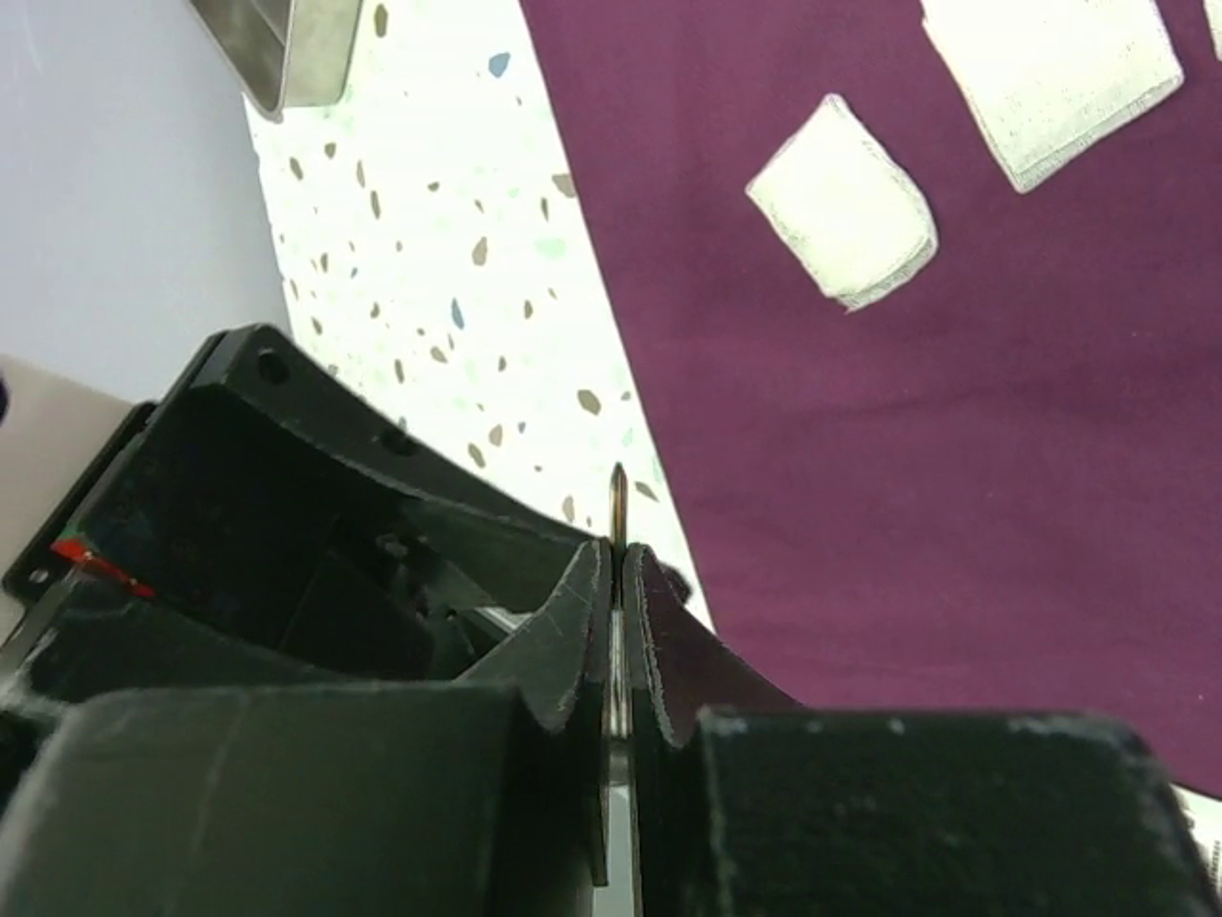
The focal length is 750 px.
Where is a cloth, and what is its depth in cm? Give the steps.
Location: (833, 195)
Opposite edges: (787, 140), (905, 282)
Apparent size = √((905 - 787)² + (282 - 140)²) = 185 px
Physical size ≈ 7.0 cm
Depth = focal length × physical size / apparent size = 750 × 7.0 / 185 = 28.4 cm
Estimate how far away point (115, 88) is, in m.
0.560
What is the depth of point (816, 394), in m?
0.311
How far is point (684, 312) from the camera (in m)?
0.342
